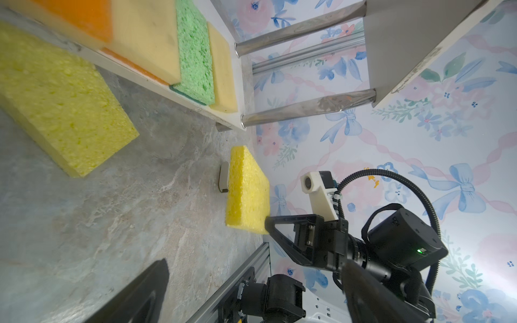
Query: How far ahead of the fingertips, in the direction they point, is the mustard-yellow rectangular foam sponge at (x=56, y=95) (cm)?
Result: 9.6
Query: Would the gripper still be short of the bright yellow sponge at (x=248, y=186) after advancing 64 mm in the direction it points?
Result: yes
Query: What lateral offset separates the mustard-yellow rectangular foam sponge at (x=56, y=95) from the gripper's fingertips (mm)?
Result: left: 165
